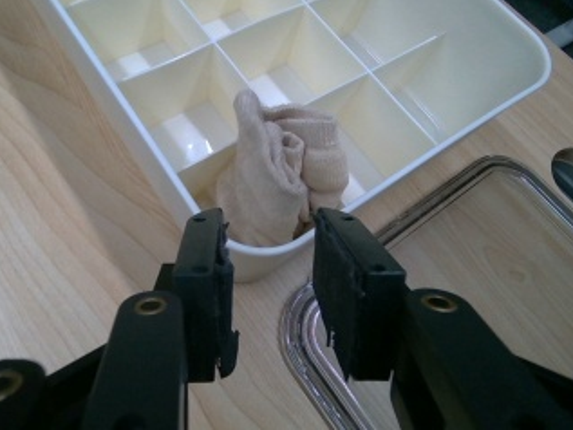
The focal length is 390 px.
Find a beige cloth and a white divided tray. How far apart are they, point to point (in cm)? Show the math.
Beige cloth: pixel (282, 179), depth ≈ 15.4 cm
White divided tray: pixel (413, 64), depth ≈ 23.8 cm
Offset across the image ≈ 11.8 cm
Depth offset = 23.8 - 15.4 = 8.4 cm
Straight-line distance = sqrt(offset across the image^2 + depth offset^2) = sqrt(11.8^2 + 8.4^2) = 14.5 cm
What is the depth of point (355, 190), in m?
0.23
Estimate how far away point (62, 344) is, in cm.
18.9
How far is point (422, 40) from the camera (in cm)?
24.2
